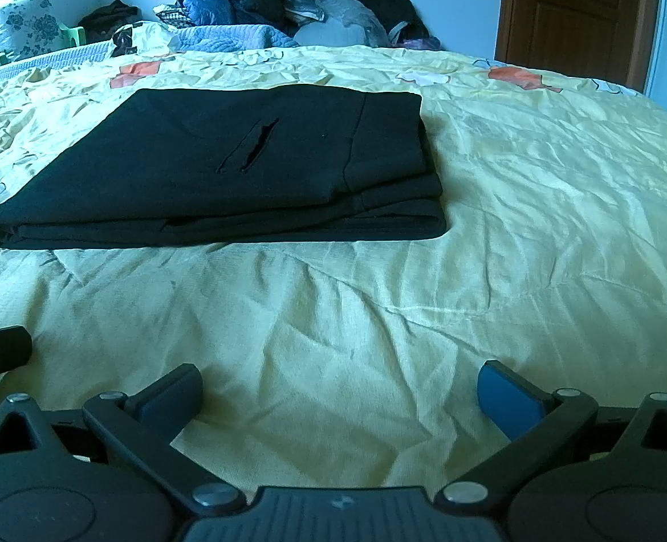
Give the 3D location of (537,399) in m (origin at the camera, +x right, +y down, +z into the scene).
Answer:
(0.051, 0.032, 0.094)

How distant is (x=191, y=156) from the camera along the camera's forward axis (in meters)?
0.248

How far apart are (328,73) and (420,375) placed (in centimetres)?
44.5

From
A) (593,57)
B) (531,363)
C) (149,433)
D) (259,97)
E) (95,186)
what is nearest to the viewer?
(149,433)

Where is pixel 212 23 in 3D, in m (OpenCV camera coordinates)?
(-0.506, -1.025, 1.502)

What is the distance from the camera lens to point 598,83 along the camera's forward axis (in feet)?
1.709

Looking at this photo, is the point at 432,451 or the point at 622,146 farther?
the point at 622,146

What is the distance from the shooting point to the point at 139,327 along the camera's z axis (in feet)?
0.547

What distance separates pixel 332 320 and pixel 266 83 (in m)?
0.382

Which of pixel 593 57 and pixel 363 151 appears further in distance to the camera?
pixel 593 57

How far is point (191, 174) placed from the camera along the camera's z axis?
22.8cm

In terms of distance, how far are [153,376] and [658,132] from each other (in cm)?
53.0

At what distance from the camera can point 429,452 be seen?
12.3 cm

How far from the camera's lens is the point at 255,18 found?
5.123 ft

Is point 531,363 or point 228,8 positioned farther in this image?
point 228,8

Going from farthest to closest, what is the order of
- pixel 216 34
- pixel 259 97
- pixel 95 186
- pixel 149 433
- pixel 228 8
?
pixel 228 8, pixel 216 34, pixel 259 97, pixel 95 186, pixel 149 433

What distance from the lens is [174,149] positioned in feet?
0.849

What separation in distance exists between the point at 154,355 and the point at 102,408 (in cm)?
7.8

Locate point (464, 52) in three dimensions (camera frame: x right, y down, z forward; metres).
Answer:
(0.741, -1.240, 2.113)

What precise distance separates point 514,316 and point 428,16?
239.0 centimetres

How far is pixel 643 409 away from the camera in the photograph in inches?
2.75

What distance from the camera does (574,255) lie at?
0.651ft

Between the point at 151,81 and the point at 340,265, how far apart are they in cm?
47.6
